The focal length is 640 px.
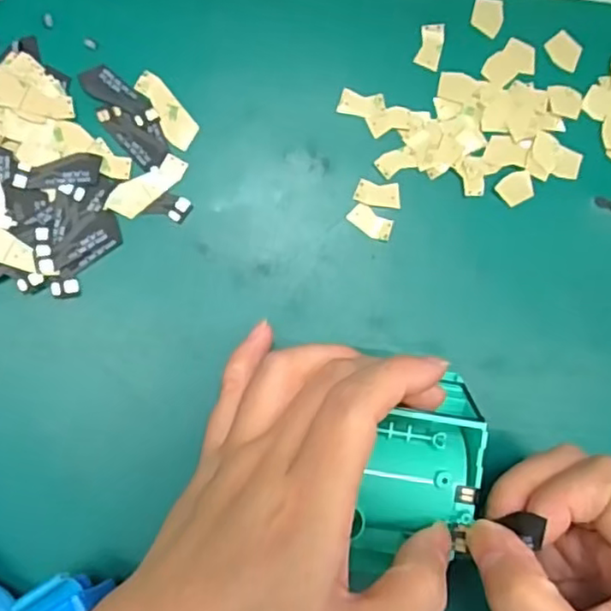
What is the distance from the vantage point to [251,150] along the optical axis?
0.29 m

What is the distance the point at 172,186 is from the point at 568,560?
0.23m

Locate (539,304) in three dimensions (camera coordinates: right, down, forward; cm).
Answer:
(10.7, -0.1, 29.4)

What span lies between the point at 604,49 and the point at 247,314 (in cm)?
20.8

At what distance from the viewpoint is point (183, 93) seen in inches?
11.32

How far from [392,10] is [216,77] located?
0.09 m

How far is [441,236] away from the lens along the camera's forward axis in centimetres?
29.0

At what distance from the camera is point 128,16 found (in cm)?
28.9

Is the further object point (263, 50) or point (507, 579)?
point (263, 50)

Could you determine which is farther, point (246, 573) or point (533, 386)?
point (533, 386)

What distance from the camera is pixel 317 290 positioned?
282 mm

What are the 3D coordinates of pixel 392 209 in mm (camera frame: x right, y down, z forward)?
(39, -43, 290)

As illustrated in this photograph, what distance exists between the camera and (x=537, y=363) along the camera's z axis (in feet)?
0.95

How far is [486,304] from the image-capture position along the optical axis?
290 millimetres

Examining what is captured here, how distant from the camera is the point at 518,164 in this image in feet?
0.96

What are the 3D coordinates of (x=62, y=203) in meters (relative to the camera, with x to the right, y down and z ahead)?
(-0.104, -0.044, 0.277)

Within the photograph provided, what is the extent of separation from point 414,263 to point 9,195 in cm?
17.7

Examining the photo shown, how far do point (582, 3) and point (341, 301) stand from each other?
0.18 m

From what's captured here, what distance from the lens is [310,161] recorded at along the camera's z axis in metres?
0.29

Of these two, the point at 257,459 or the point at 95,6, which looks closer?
the point at 257,459

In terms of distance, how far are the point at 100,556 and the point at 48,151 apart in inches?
6.80
